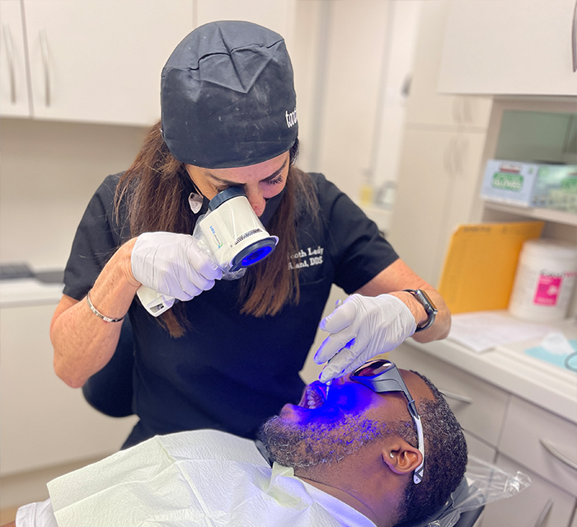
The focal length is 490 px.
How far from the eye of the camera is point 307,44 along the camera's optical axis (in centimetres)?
98

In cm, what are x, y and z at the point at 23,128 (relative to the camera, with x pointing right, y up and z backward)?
(-102, 52, -187)

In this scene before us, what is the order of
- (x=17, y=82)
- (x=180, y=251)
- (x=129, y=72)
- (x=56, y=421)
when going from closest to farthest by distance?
(x=180, y=251)
(x=129, y=72)
(x=17, y=82)
(x=56, y=421)

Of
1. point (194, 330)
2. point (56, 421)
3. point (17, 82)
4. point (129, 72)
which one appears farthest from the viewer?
point (56, 421)

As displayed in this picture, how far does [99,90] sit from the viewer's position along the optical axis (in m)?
1.47

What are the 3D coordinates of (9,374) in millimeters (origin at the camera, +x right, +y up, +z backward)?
(-836, -331, -1461)

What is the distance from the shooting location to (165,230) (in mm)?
969

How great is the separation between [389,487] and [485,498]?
255 mm

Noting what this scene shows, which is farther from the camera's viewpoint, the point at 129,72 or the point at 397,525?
the point at 129,72

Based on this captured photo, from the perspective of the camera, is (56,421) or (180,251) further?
(56,421)

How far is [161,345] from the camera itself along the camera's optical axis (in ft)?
3.54

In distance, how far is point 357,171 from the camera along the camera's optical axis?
5.14 ft

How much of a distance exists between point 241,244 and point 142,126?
1377mm

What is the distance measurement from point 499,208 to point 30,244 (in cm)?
169

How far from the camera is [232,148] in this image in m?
0.76

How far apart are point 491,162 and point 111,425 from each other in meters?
1.84

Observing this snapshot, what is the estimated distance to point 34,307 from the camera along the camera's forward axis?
5.76 feet

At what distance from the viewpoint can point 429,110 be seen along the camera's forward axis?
2.33 m

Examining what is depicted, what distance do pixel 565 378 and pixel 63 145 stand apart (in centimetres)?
194

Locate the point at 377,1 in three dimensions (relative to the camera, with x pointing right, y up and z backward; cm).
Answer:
(18, 54, -101)

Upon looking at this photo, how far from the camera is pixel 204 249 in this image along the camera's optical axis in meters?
0.84

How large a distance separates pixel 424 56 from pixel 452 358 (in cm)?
150
